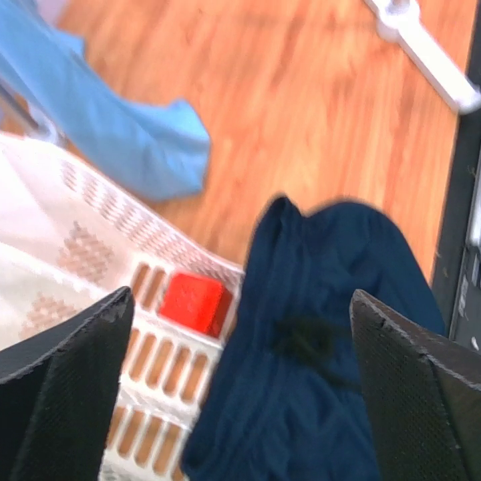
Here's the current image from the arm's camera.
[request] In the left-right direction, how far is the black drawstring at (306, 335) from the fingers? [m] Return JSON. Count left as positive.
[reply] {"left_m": -0.057}
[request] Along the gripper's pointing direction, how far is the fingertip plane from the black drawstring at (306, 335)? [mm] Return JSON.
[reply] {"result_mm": 109}
